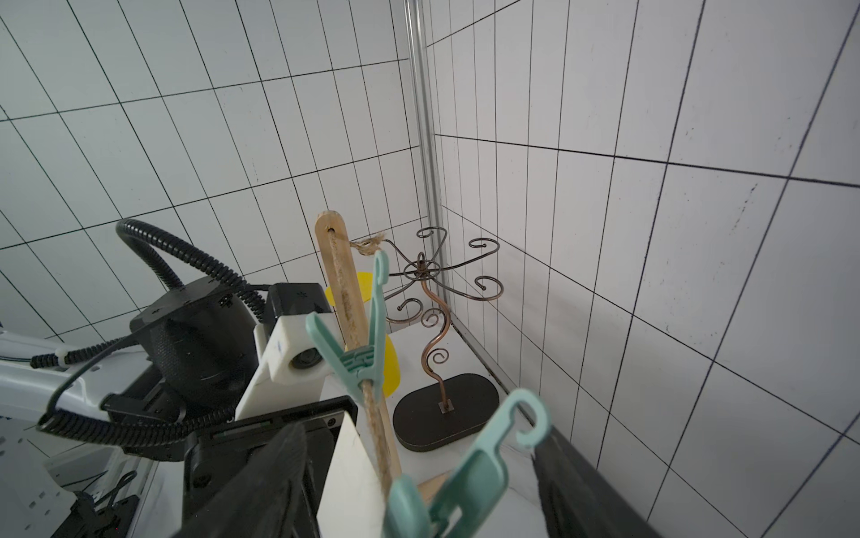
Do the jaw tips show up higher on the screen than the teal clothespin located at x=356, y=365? No
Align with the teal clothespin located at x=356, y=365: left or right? Left
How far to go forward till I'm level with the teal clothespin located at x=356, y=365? Approx. 4.3 cm
